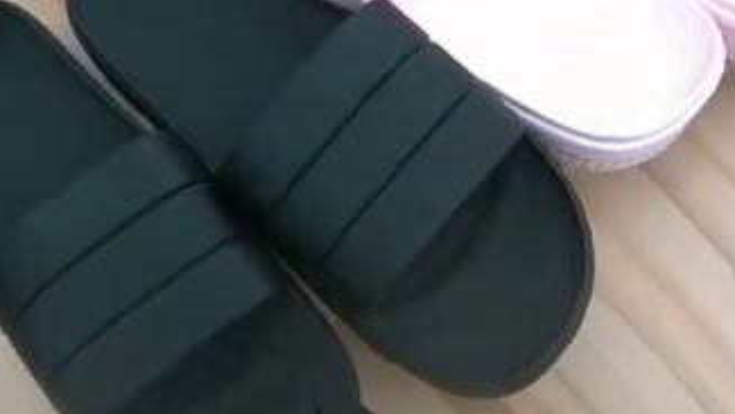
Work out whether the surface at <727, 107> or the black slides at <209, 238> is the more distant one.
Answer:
surface at <727, 107>
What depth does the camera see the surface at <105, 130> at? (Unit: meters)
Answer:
0.296
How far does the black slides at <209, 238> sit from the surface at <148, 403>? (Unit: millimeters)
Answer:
64
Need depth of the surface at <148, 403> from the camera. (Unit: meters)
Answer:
0.248
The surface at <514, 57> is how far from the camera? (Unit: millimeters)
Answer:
304
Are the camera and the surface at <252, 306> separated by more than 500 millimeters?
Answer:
No
